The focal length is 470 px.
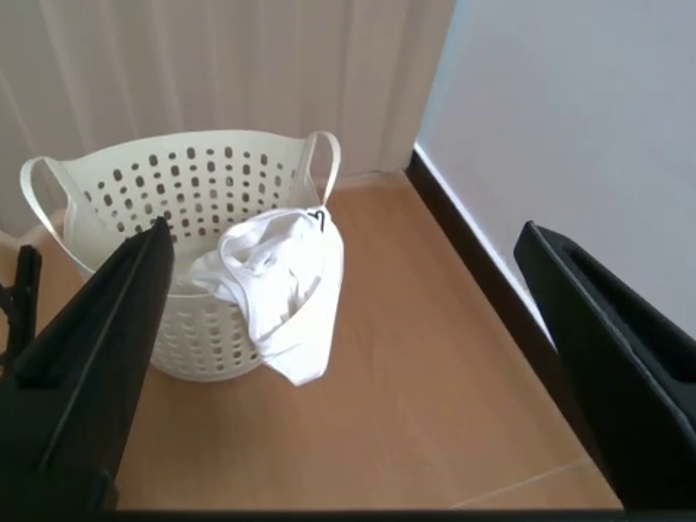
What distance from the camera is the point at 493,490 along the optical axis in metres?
0.83

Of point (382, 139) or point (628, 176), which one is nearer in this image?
point (628, 176)

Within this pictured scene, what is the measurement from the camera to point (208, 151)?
2.908ft

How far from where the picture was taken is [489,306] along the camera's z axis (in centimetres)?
110.4

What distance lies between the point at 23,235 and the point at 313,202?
0.72 meters

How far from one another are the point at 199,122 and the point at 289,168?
0.28m

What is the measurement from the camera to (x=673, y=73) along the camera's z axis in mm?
669

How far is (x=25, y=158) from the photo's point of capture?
0.96 metres

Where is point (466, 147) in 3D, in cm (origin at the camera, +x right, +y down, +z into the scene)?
(27.2, -26.4, 111.6)

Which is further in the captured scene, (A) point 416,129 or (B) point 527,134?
(A) point 416,129

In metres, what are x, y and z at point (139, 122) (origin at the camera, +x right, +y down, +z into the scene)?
(-0.444, -0.296, 0.976)

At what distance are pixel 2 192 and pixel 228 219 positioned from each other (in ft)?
1.59

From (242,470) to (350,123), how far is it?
80.8 cm

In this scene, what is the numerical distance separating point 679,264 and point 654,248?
0.04 meters

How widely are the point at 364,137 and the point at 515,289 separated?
52.1 centimetres

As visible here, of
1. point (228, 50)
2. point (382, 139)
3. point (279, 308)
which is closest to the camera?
point (279, 308)

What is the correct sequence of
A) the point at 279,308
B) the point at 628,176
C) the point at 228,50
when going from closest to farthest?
the point at 279,308 < the point at 628,176 < the point at 228,50

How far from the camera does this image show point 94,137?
0.95m

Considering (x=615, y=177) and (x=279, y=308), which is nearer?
(x=279, y=308)

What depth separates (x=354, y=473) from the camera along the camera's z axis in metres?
0.81

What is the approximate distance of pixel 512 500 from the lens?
2.687ft

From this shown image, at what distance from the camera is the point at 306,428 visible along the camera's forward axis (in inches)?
33.57

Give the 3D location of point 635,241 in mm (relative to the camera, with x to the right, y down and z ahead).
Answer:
(453, -31, 777)
